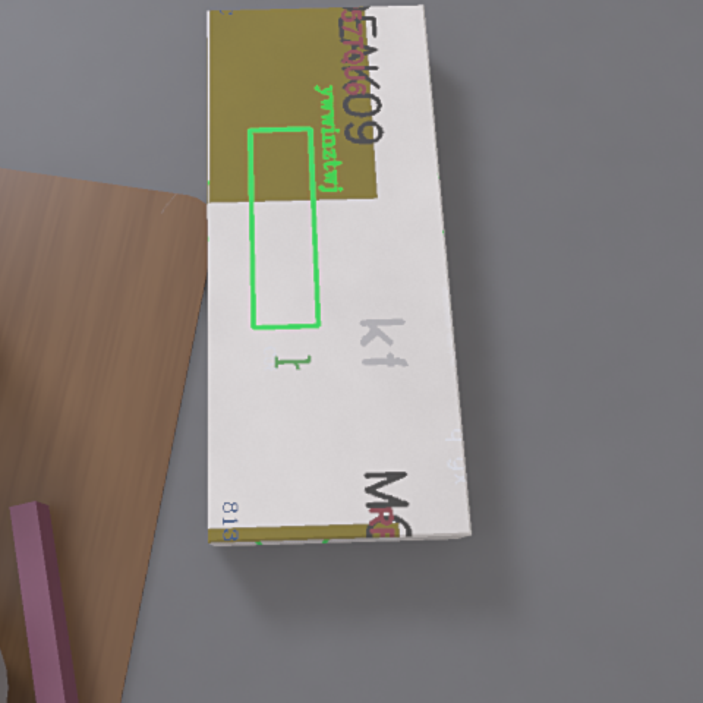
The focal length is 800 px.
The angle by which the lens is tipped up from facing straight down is 17 degrees.
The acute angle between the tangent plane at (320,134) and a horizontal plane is 0 degrees.
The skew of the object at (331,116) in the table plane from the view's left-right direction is 87 degrees.
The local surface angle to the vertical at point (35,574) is 90 degrees.
